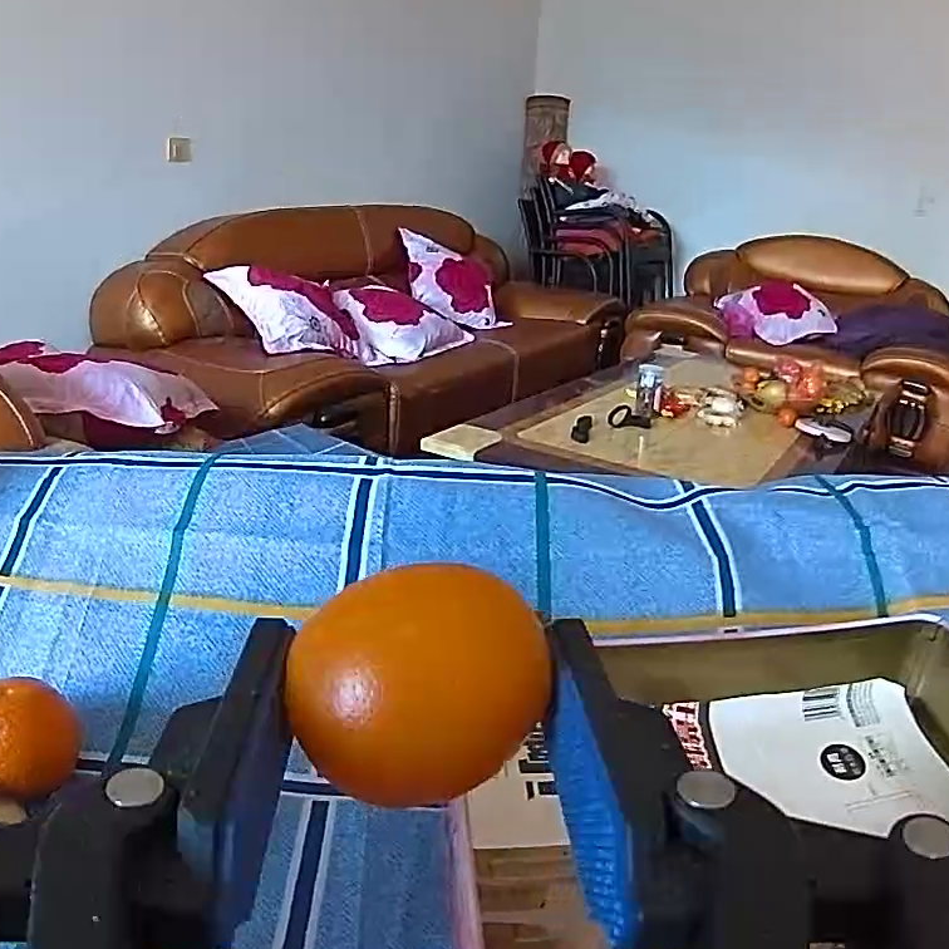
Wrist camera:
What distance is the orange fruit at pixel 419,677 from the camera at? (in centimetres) 10.1 centimetres
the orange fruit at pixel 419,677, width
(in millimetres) 39 millimetres
